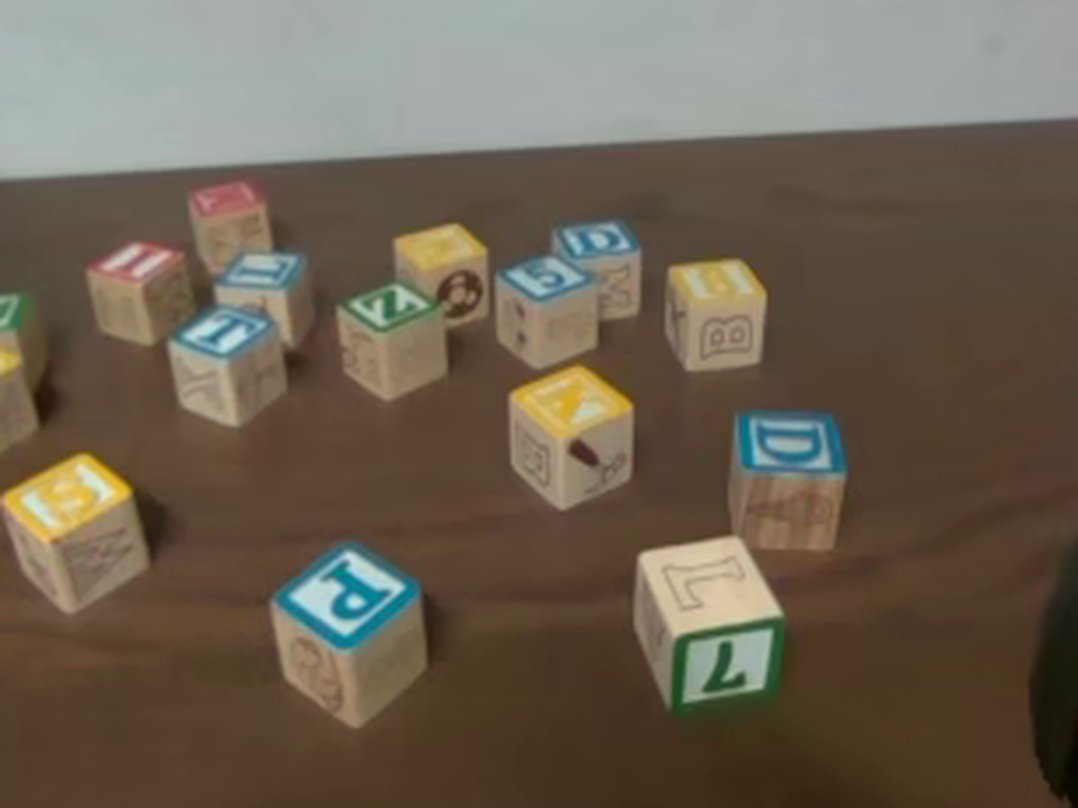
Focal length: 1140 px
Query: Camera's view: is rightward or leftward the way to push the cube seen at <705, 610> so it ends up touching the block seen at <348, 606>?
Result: leftward
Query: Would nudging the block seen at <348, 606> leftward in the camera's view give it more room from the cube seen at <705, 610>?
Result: yes
